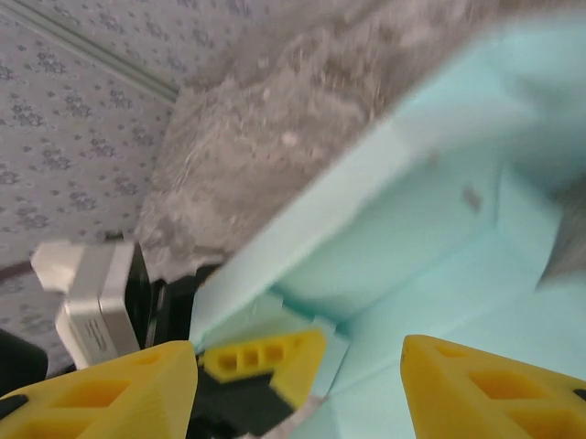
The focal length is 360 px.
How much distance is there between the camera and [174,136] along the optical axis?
698 mm

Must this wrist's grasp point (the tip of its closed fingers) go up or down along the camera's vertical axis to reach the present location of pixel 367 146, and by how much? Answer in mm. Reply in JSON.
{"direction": "up", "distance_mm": 66}

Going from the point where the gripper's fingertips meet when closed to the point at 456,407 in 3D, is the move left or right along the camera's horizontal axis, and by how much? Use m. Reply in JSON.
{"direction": "right", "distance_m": 0.028}

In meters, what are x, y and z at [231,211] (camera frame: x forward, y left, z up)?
(0.431, 0.076, 0.010)

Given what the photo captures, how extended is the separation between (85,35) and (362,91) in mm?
641

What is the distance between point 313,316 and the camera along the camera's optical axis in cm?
22.7

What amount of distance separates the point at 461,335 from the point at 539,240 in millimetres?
63

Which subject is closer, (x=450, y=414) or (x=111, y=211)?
(x=450, y=414)

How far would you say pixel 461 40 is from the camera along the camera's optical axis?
0.260m

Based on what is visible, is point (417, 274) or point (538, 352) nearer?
point (538, 352)

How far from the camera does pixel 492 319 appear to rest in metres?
0.185

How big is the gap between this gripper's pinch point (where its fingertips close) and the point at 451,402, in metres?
0.039

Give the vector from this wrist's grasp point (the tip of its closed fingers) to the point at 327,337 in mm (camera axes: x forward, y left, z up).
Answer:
(130, -20, -39)

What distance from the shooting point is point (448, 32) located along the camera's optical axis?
0.271m

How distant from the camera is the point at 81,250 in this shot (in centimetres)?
17.1

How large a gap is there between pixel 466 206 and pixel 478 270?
0.039 m

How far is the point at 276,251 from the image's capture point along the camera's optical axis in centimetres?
16.4

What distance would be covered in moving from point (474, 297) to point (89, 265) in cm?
19.5

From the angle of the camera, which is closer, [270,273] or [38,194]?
[270,273]

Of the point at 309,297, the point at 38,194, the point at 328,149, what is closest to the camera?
the point at 309,297

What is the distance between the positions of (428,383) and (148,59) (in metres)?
0.823

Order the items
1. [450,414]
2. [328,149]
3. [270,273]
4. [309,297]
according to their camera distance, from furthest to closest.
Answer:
[328,149] → [309,297] → [270,273] → [450,414]

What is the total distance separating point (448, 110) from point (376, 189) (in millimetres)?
42

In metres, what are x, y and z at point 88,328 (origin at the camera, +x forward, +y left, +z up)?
(0.148, 0.086, -0.045)

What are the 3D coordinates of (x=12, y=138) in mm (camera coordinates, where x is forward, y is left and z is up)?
(619, 493, 142)

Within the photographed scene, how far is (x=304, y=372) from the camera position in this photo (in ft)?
0.611

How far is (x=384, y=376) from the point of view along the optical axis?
216 millimetres
